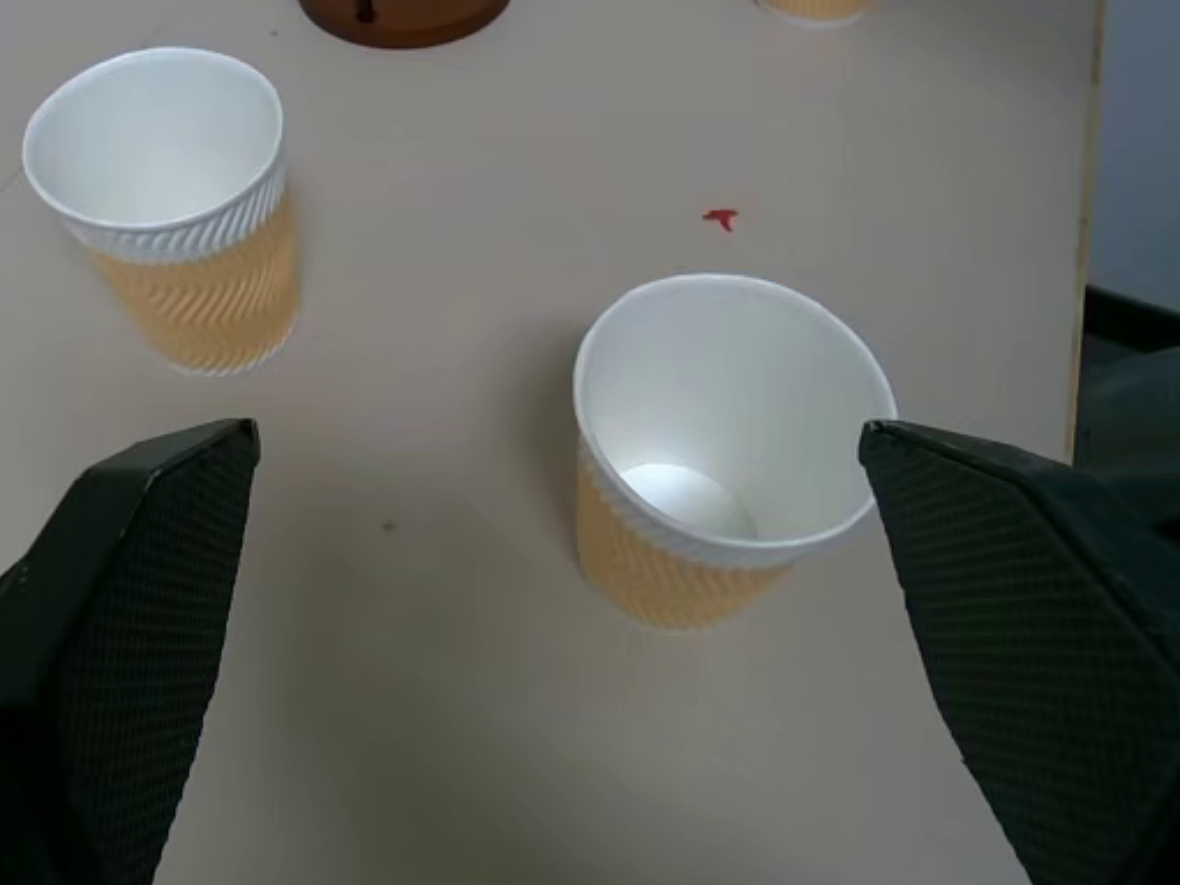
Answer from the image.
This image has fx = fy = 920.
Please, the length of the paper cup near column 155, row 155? 10.0cm.
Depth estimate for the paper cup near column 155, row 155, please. 28.7cm.
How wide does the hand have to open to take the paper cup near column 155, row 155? 6.5cm.
